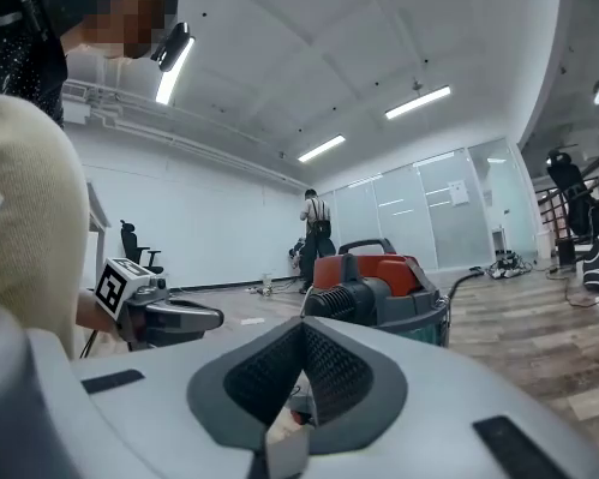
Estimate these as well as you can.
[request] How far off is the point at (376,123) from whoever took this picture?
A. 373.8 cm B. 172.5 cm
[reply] A
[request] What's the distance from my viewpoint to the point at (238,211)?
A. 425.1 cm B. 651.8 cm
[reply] A
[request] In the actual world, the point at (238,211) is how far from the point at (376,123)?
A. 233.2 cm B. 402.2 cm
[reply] B
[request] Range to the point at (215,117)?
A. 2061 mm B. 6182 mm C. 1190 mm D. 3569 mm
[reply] D
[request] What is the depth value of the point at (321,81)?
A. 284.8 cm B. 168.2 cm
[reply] A
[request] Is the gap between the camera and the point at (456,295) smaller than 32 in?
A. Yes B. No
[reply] B
